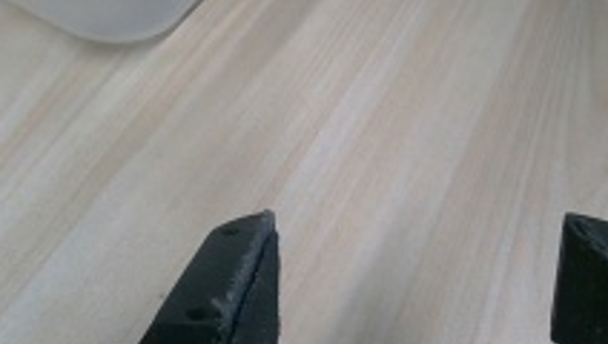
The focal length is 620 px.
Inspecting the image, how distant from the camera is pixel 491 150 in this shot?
0.190 m

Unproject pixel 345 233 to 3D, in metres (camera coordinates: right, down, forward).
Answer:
(0.012, 0.017, 0.169)

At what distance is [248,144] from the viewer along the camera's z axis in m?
0.181

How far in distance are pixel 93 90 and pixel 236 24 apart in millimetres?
49

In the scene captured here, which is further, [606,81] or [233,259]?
[606,81]

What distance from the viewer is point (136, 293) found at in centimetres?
15.4

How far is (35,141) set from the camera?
0.569ft

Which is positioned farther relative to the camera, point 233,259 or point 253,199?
point 253,199

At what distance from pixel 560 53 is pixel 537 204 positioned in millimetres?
67

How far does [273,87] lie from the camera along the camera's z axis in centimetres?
19.3

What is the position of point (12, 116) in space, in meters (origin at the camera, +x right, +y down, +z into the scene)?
(-0.078, -0.015, 0.177)

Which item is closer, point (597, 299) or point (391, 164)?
point (597, 299)

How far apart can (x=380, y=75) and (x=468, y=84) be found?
30 millimetres

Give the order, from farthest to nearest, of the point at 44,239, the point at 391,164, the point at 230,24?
the point at 230,24 → the point at 391,164 → the point at 44,239

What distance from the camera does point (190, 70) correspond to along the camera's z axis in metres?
0.193

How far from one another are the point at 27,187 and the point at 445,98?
0.406 ft

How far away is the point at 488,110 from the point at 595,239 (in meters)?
0.117

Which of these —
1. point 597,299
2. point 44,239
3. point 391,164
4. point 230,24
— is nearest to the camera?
point 597,299

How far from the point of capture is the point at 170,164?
17.5cm

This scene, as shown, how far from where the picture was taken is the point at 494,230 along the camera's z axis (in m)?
0.175

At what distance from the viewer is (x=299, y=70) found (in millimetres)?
198

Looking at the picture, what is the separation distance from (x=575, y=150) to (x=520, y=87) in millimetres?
28

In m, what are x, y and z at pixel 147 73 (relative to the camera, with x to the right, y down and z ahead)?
(-0.045, -0.028, 0.190)
